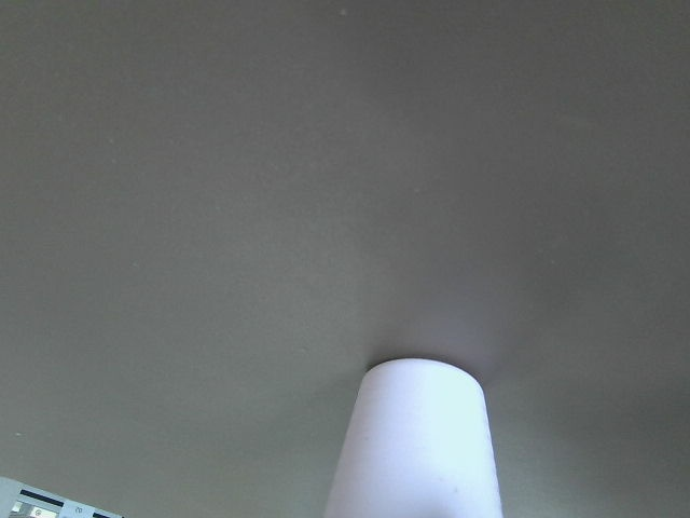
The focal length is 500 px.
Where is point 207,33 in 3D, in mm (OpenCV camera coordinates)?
(-33, -54, 119)

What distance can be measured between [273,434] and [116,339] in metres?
0.132

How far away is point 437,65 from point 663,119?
0.056 metres

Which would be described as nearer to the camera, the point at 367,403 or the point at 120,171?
the point at 120,171

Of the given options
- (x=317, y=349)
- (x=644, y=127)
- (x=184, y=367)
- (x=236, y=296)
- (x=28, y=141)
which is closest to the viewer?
(x=644, y=127)

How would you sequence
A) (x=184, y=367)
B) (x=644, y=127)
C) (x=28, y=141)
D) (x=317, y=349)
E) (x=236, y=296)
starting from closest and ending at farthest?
1. (x=644, y=127)
2. (x=28, y=141)
3. (x=236, y=296)
4. (x=317, y=349)
5. (x=184, y=367)

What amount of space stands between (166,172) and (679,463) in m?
0.303

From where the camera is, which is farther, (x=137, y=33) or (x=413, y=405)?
(x=413, y=405)

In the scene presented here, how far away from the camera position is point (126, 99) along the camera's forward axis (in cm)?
13.8

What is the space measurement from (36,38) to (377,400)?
0.575 feet

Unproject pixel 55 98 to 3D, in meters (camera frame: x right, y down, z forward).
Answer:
(-0.082, -0.046, 0.141)

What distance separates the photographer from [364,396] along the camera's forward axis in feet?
0.750

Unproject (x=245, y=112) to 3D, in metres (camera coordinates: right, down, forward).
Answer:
(-0.027, -0.040, 0.136)

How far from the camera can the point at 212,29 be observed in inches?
4.66

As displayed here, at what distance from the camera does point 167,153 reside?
15.2cm

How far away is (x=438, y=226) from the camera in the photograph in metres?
0.158

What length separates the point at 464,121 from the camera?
0.418ft

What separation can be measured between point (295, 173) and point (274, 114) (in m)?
0.020

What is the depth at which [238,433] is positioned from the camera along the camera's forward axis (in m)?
0.350

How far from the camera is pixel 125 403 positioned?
0.336m

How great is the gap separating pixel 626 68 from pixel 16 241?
21.8cm

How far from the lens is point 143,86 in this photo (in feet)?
0.440

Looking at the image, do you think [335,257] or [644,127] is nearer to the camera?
[644,127]
